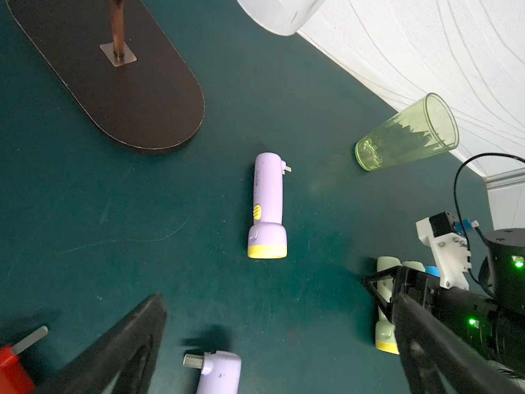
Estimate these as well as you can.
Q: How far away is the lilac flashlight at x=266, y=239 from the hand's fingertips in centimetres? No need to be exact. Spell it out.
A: Sixteen centimetres
